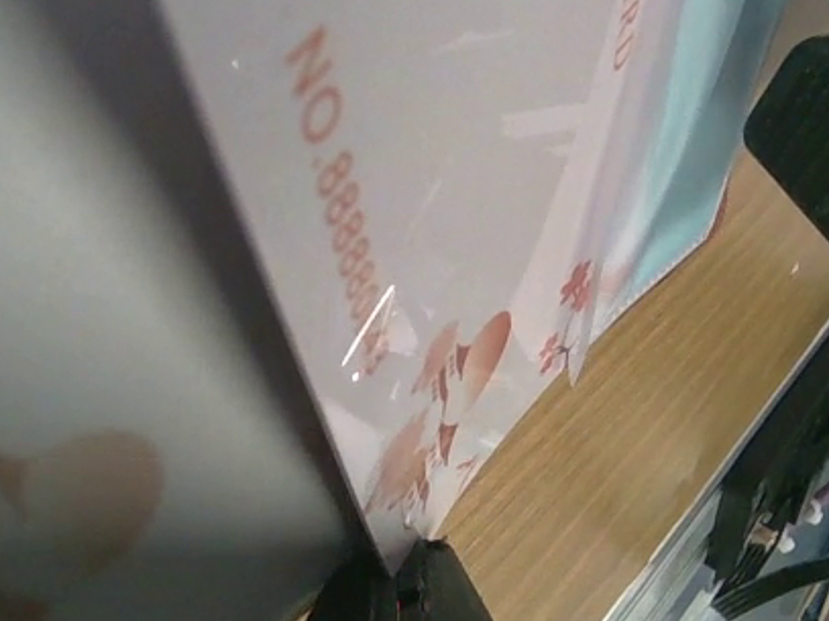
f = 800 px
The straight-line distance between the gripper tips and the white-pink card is 7 centimeters.
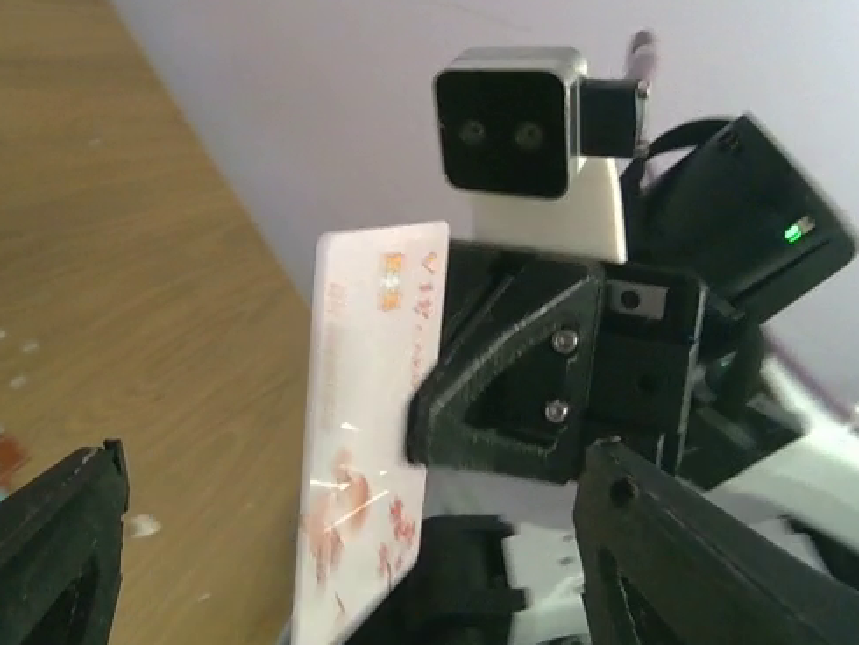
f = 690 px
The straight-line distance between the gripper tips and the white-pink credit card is 5 centimeters.
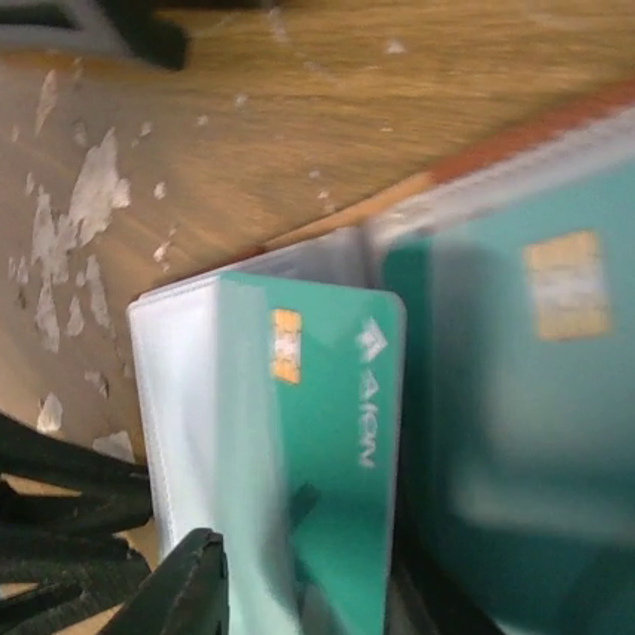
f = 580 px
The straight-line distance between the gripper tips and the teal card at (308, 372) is 3 centimeters.
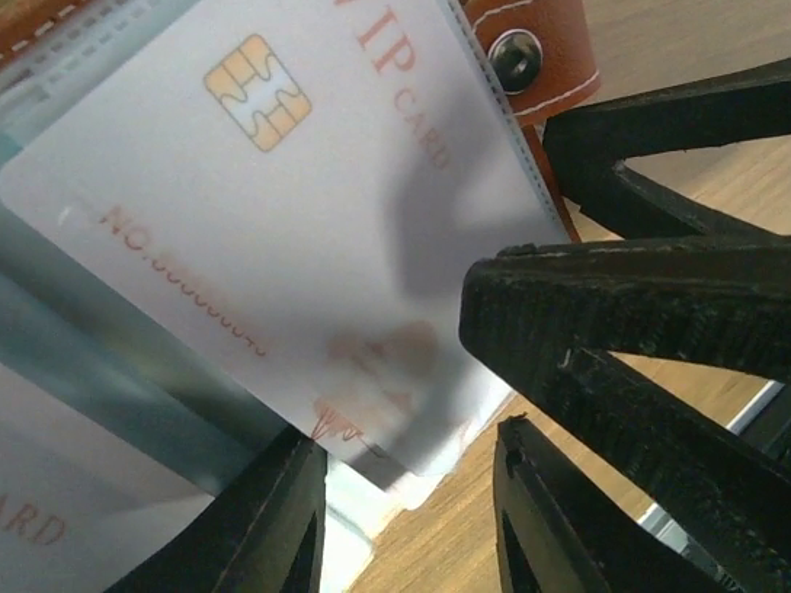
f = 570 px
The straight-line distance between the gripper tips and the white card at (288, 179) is 5 centimeters.
